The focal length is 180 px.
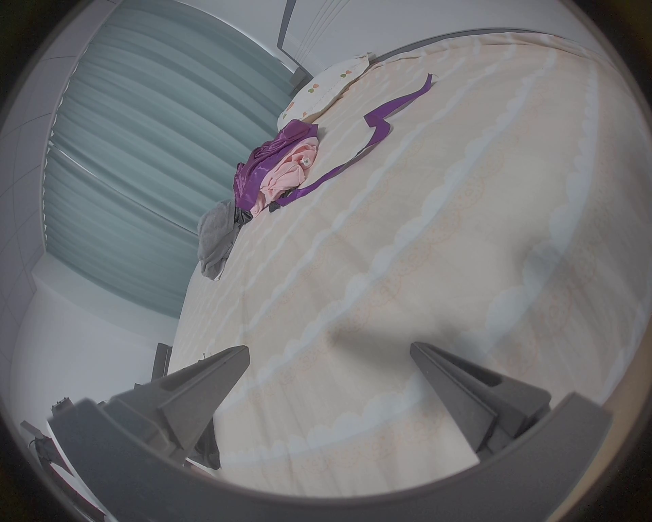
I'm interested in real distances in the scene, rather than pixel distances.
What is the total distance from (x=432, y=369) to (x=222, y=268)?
541 mm

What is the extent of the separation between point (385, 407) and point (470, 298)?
0.075 meters

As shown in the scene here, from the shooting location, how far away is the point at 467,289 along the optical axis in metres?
0.077

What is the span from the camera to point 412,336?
89 millimetres

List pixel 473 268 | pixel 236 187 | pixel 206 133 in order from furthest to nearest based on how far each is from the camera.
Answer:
pixel 206 133, pixel 236 187, pixel 473 268

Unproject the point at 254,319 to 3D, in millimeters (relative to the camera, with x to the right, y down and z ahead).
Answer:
(-95, 77, 221)

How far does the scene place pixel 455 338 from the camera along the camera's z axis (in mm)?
72

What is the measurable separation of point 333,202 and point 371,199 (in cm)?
5.5

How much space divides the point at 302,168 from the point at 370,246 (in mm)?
249

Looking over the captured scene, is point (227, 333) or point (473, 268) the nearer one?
point (473, 268)

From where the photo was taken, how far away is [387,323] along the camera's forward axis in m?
0.102

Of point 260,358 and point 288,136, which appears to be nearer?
point 260,358

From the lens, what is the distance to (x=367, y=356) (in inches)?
3.99

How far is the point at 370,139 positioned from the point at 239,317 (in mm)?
313

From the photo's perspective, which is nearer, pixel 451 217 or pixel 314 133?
pixel 451 217

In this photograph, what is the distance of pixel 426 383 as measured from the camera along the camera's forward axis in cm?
7.2

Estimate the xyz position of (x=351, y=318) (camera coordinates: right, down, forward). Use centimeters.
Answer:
(1.9, 4.1, 12.2)

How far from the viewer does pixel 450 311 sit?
79 mm

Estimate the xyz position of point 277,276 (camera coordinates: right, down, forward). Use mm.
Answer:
(-61, 20, 221)

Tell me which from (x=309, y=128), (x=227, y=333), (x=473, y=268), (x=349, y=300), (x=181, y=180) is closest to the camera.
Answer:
(x=473, y=268)

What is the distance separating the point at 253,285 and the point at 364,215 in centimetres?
20.0

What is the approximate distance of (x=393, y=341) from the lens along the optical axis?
95mm

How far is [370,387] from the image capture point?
90 millimetres
